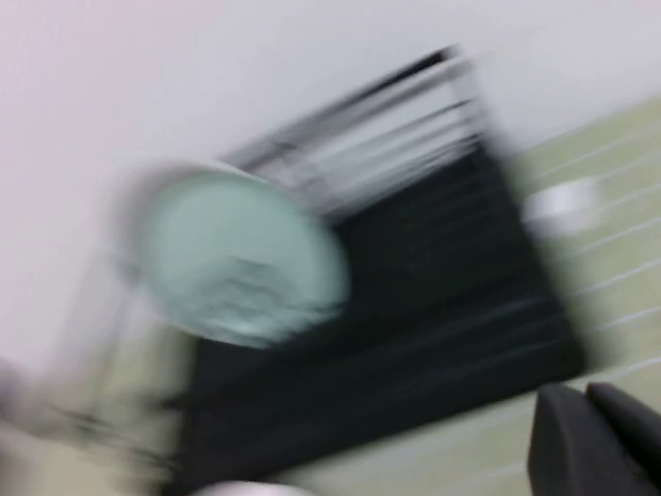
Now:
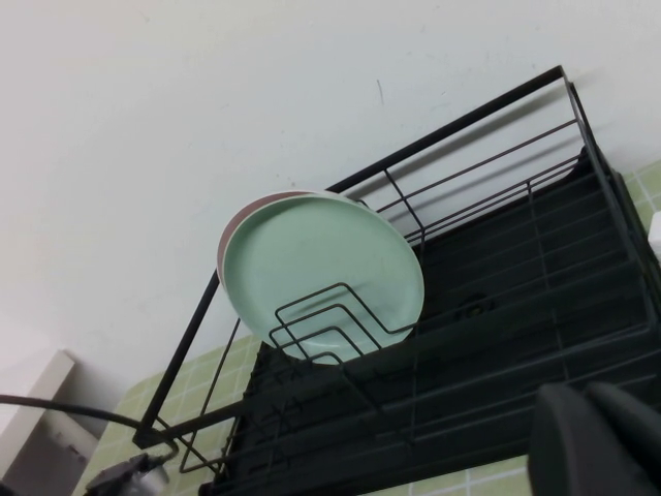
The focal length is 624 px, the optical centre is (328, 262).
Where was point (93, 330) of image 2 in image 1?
out of view
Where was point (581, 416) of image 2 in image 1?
on the gripper
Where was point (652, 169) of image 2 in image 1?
[553, 144]
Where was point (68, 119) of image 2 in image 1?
out of view
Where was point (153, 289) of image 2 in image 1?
[59, 274]
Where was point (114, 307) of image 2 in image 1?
[18, 294]
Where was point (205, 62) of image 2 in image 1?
[104, 32]
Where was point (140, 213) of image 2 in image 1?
[41, 193]
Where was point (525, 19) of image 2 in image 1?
out of view
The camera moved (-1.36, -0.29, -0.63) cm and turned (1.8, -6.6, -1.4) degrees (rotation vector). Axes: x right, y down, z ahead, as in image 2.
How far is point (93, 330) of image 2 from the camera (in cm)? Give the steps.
Match in image 1: out of view, so can't triangulate
Estimated depth ≈ 95.0 cm
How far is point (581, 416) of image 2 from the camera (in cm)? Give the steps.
Match in image 1: it moves with the camera, so can't triangulate
Estimated depth ≈ 10.0 cm
